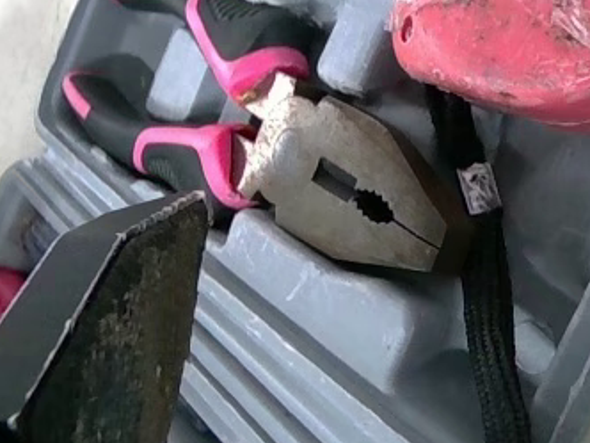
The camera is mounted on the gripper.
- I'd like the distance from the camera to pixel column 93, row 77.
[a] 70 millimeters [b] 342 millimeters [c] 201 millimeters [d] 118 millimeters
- [c]
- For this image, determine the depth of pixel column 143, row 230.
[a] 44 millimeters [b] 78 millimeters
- [b]
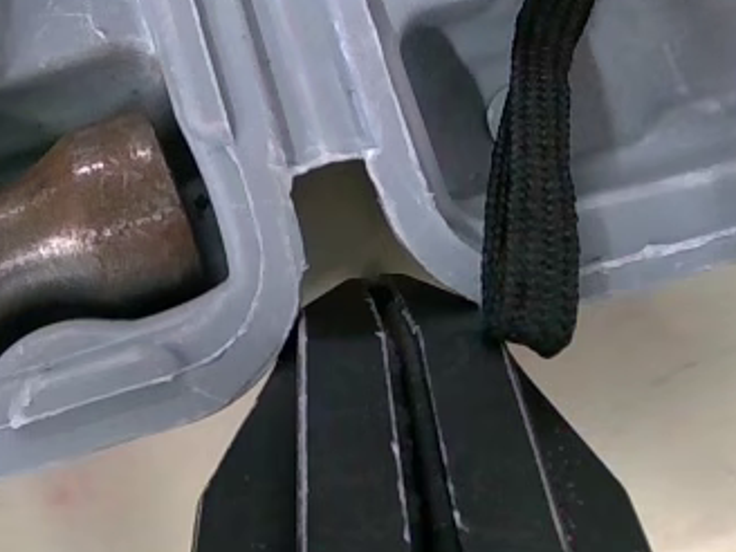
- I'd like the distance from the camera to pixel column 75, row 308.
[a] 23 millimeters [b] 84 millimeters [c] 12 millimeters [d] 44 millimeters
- [b]
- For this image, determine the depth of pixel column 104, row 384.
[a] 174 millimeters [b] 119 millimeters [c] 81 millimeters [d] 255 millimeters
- [c]
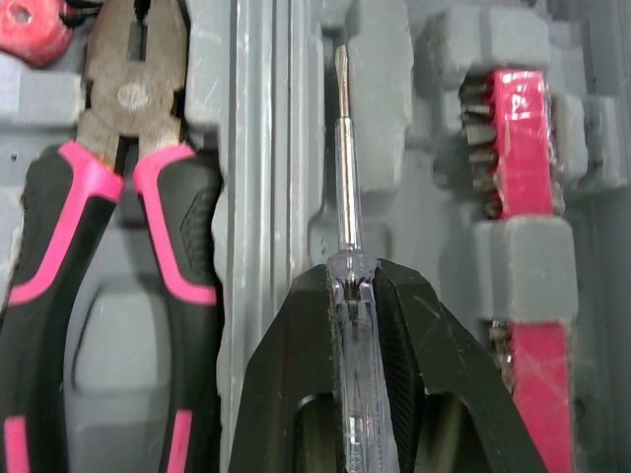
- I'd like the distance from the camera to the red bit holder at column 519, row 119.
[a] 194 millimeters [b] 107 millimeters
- [b]
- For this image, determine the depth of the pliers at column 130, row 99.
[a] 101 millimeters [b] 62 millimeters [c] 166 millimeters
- [a]
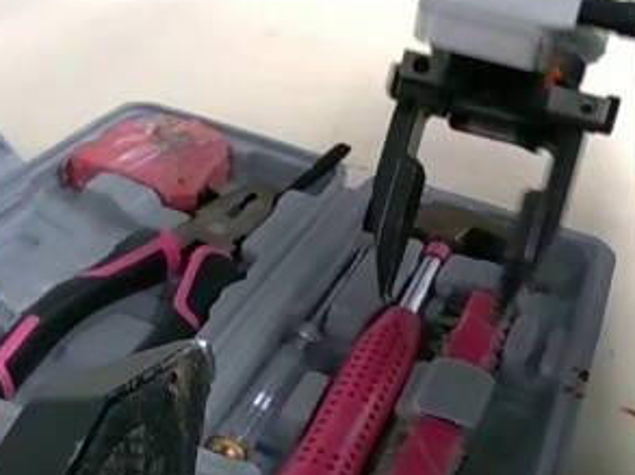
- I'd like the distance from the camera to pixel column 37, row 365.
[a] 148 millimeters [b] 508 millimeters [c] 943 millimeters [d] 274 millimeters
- [d]
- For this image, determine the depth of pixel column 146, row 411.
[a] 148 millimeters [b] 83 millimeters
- [b]
